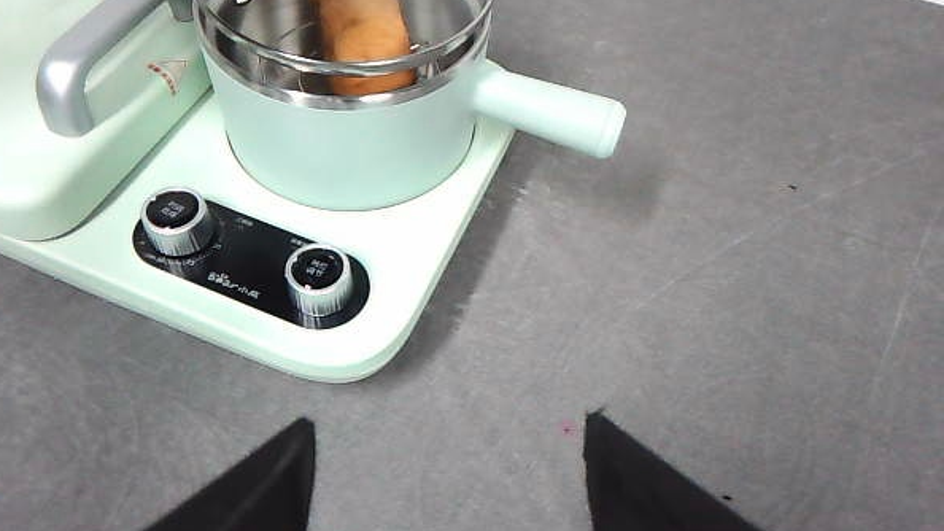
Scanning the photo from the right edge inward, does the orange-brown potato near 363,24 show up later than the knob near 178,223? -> no
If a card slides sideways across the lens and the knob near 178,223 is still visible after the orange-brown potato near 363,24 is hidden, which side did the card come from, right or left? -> right
